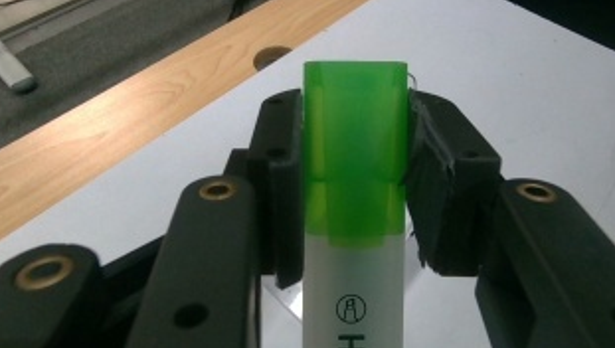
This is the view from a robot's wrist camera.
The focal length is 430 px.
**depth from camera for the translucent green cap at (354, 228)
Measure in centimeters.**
10 cm or so.

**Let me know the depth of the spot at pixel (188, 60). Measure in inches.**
The camera is 17 in from the spot at pixel (188, 60).

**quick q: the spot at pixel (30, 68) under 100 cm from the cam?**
No.

